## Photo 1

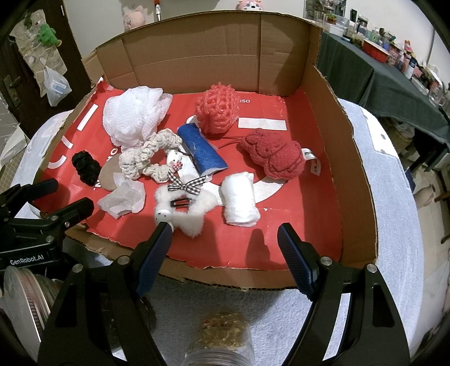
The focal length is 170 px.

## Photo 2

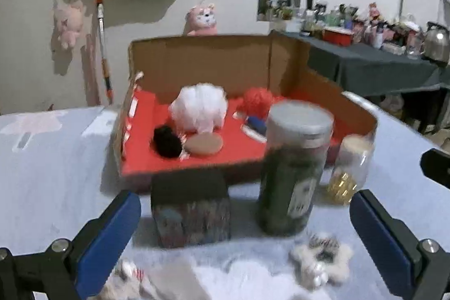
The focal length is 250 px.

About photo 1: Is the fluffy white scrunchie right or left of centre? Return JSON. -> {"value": "left"}
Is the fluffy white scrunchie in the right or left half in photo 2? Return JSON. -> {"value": "right"}
